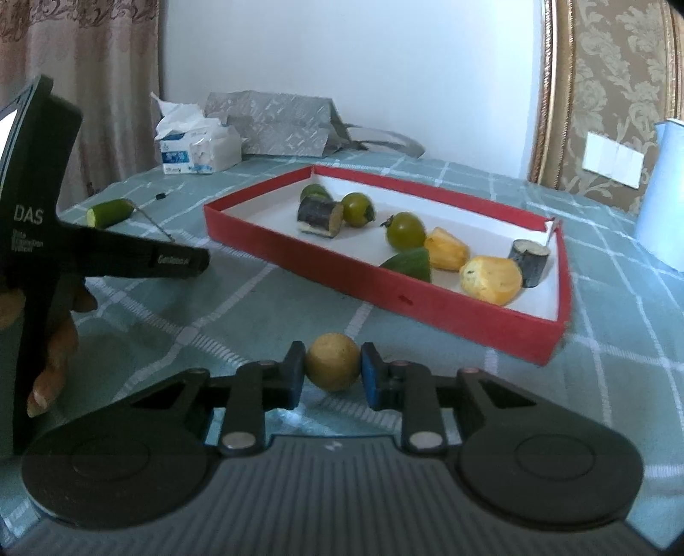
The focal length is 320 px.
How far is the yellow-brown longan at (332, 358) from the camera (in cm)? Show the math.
Real size ≈ 2.5 cm
Edges: (332, 332), (332, 392)
Size in the image = 392 − 332 = 60 px
Distance from the camera = focal length × real size ÷ size in the image = 320 × 2.5 ÷ 60 = 13.3 cm
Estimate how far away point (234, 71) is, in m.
0.838
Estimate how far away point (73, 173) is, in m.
0.718
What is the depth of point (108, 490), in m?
0.034
